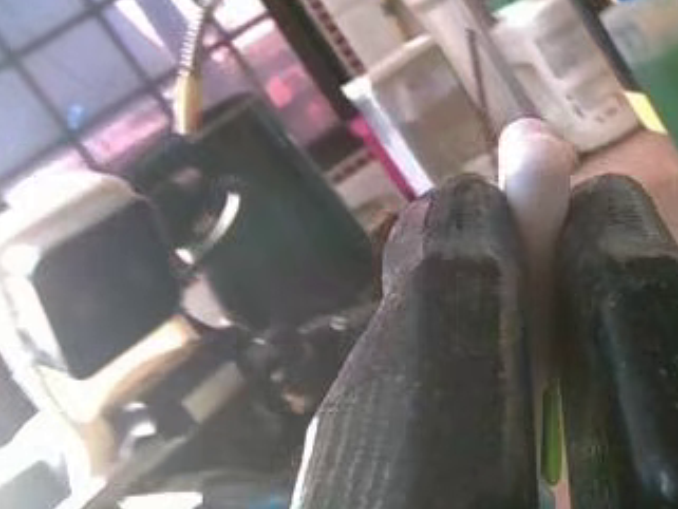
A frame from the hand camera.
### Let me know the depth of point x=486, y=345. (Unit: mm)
65

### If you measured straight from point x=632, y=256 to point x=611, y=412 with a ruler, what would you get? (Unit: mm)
16

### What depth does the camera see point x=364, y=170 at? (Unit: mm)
1119

